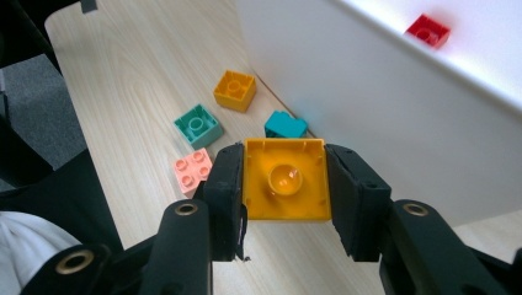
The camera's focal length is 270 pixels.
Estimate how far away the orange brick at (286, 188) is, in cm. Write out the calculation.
True size ≈ 2.7 cm
Opposite edges: (286, 139), (286, 219)
Size in pixels = 219 - 139 = 80 px
Depth = focal length × true size / size in pixels = 270 × 2.7 / 80 = 9.1 cm
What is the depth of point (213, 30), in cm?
33.3
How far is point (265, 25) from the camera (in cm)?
19.3
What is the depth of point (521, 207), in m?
0.111
